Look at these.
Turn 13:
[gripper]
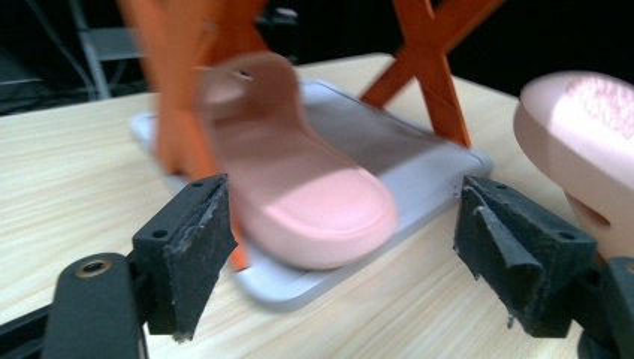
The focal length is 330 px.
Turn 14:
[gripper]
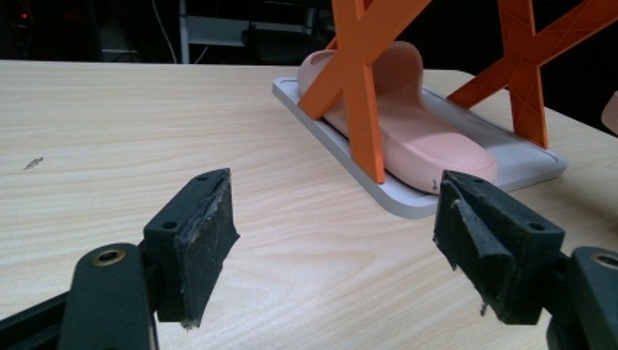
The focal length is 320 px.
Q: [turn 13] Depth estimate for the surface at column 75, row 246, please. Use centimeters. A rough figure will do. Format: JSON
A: {"estimate_cm": 20}
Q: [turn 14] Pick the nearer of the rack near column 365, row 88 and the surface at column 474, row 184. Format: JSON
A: {"estimate": "surface at column 474, row 184"}
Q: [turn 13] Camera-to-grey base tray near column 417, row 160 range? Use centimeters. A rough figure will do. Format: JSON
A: {"estimate_cm": 28}
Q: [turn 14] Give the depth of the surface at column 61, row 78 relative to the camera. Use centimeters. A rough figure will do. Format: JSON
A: {"estimate_cm": 34}
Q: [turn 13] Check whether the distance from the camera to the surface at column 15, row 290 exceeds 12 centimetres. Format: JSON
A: {"estimate": true}
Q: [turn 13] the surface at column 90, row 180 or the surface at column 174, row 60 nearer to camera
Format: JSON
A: {"estimate": "surface at column 174, row 60"}
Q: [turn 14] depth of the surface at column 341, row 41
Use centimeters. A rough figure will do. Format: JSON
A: {"estimate_cm": 25}
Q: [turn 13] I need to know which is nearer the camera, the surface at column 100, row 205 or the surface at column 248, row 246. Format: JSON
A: {"estimate": "surface at column 248, row 246"}
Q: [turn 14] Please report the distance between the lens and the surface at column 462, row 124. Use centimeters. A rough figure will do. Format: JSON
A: {"estimate_cm": 38}
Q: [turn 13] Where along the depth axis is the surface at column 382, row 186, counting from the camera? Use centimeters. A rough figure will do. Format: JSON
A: {"estimate_cm": 20}
